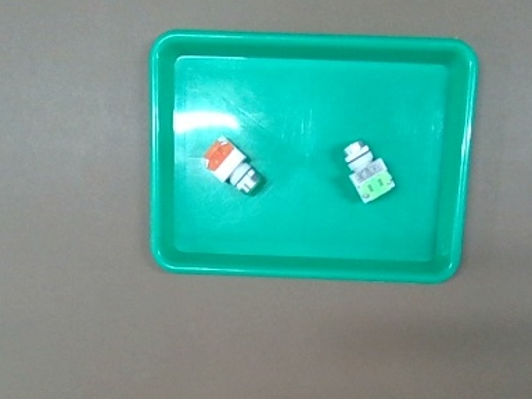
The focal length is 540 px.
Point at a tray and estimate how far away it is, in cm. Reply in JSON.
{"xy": [306, 252], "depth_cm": 60.8}
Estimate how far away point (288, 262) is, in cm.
60.1
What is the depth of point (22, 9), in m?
0.564
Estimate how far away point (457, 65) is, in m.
0.553
